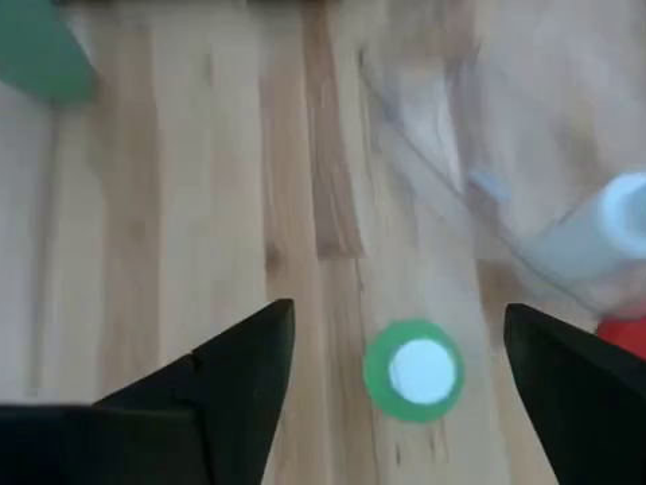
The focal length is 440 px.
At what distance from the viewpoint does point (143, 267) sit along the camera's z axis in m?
0.378

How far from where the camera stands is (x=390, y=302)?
356 mm

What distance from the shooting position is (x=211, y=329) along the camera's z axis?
1.181ft

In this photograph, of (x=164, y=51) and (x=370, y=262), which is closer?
(x=370, y=262)

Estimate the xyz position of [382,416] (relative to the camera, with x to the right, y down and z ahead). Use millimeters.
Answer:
(46, 134, 333)

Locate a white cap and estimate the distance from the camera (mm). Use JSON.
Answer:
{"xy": [423, 369], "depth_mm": 185}

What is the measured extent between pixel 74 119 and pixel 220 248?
189mm

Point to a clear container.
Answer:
[469, 162]

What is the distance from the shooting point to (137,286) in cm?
37.4

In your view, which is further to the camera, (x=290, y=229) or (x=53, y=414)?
(x=290, y=229)

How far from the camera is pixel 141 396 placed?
6.3cm

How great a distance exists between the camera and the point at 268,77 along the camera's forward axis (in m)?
0.421

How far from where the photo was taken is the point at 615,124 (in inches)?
15.10

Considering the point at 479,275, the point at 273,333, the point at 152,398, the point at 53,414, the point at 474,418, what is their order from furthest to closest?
1. the point at 479,275
2. the point at 474,418
3. the point at 273,333
4. the point at 152,398
5. the point at 53,414

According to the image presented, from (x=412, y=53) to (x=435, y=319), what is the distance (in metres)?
0.256

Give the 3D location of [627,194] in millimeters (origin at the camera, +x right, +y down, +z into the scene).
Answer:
(158, -25, 212)

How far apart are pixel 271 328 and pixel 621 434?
0.205ft

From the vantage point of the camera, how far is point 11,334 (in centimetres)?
37.0

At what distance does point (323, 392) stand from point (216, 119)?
0.261 m
